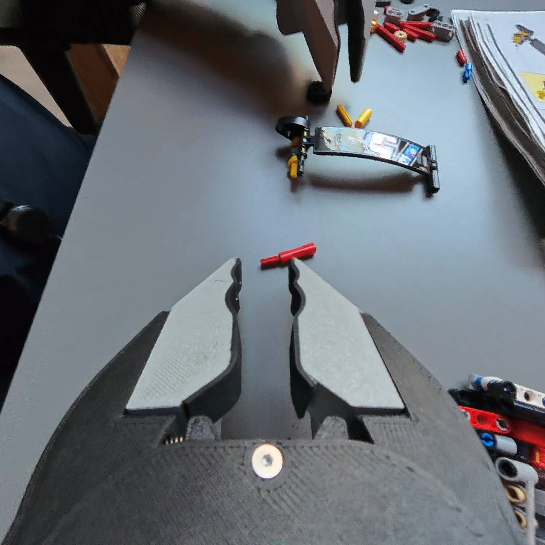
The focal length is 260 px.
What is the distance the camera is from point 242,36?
264 mm

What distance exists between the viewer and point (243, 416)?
0.446ft

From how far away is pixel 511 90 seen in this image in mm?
207

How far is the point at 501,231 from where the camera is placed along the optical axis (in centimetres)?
18.0

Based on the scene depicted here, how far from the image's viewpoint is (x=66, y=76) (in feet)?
1.210

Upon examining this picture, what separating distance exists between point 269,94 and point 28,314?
10.95 inches

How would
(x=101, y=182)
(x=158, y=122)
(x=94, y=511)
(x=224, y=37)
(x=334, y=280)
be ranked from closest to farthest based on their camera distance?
(x=94, y=511) < (x=334, y=280) < (x=101, y=182) < (x=158, y=122) < (x=224, y=37)

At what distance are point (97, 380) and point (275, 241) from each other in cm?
13.1

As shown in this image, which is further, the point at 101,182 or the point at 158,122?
the point at 158,122

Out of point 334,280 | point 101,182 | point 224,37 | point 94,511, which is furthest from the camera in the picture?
point 224,37

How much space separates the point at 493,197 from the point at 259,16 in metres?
0.281

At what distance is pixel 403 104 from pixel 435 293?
16.6 cm

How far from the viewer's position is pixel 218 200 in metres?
0.191

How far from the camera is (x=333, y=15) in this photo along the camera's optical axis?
0.613ft

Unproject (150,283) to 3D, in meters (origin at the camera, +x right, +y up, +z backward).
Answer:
(-0.080, -0.008, -0.165)

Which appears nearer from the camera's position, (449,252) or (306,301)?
(306,301)

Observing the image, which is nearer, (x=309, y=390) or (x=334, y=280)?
(x=309, y=390)

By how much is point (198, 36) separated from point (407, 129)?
22.1 cm

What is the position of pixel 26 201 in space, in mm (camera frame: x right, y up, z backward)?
(-200, 56, -205)

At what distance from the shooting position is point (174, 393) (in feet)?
0.209

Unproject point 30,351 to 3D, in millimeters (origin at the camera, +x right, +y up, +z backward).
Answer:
(-147, -48, -148)

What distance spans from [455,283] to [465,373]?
0.055 m

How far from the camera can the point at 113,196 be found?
192 mm
